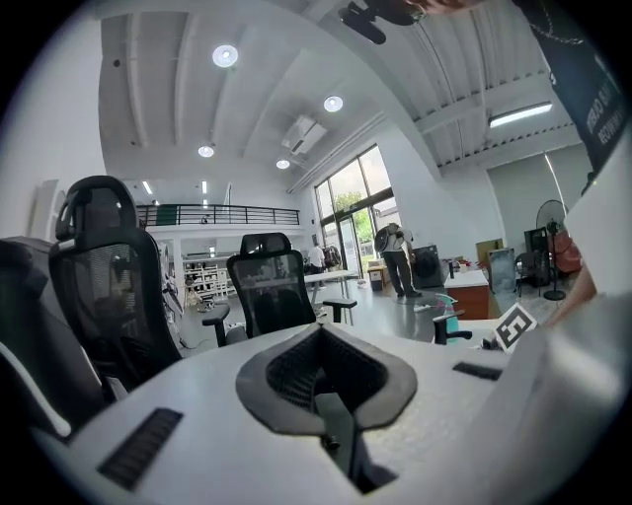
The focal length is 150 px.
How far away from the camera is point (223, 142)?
449.6 cm

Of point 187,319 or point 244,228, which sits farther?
point 244,228

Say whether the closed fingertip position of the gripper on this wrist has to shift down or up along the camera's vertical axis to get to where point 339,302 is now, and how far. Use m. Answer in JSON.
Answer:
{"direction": "down", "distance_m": 0.239}

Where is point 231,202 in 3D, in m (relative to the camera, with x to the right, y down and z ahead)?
(-3.634, -2.081, 5.665)

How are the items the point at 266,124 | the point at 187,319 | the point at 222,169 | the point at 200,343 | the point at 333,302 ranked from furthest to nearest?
1. the point at 222,169
2. the point at 266,124
3. the point at 187,319
4. the point at 200,343
5. the point at 333,302

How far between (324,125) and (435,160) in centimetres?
367.7

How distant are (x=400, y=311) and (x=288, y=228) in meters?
5.584

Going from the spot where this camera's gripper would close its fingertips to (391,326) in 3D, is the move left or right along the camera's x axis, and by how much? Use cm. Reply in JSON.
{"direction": "right", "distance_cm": 88.3}

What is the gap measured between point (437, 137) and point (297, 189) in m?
5.896

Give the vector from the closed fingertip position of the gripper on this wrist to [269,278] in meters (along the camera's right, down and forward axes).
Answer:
(-0.325, 0.125, 0.837)

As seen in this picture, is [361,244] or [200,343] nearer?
[200,343]

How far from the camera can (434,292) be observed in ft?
7.612

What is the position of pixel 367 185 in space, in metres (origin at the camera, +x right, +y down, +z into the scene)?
(1.729, -2.258, 4.732)

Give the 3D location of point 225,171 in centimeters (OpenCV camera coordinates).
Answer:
(-402.6, -354.8, 549.7)

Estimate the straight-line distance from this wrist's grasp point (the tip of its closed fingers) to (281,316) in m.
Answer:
0.904

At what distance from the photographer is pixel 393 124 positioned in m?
3.379

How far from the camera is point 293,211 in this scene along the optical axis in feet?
23.803

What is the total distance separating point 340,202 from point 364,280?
3161 millimetres

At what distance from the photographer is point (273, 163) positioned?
20.581 ft

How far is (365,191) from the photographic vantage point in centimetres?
481.3

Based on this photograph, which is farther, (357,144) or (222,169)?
(222,169)

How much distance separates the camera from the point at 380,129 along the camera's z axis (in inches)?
147.20

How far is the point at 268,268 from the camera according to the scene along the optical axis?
96.8cm

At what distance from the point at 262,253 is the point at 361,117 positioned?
533.5cm

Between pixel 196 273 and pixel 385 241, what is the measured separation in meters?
6.200

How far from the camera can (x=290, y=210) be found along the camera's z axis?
7.182 m

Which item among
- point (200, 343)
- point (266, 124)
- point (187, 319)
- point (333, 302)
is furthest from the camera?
point (266, 124)
